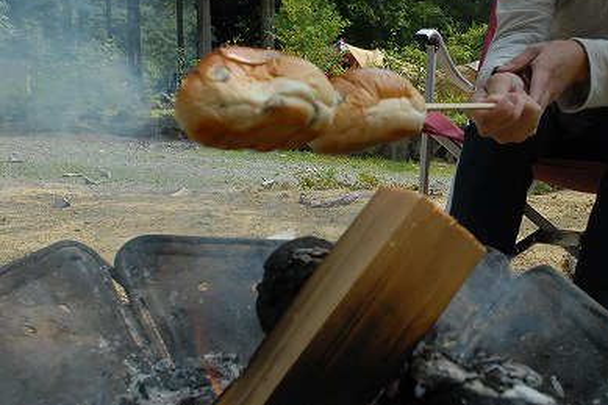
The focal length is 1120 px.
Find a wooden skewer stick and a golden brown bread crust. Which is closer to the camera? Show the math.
Wooden skewer stick: pixel (458, 107), depth ≈ 111.1 cm
Golden brown bread crust: pixel (253, 100), depth ≈ 99.2 cm
Depths: 99.2 < 111.1
Closer: golden brown bread crust
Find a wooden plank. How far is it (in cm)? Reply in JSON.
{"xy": [361, 307], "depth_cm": 105.1}
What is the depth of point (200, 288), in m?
1.309
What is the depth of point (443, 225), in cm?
103.1
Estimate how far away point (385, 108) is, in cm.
109.8
